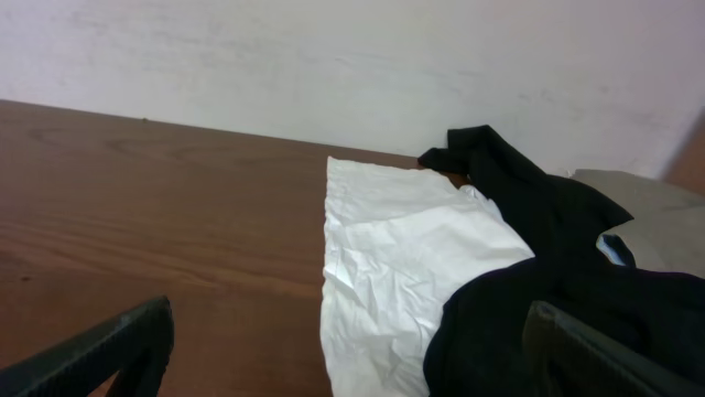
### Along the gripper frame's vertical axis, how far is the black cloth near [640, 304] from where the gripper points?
Go 132 mm down.

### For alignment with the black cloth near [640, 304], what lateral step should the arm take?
It comes to 241 mm to the right.

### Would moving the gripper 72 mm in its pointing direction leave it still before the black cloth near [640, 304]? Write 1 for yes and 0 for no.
1

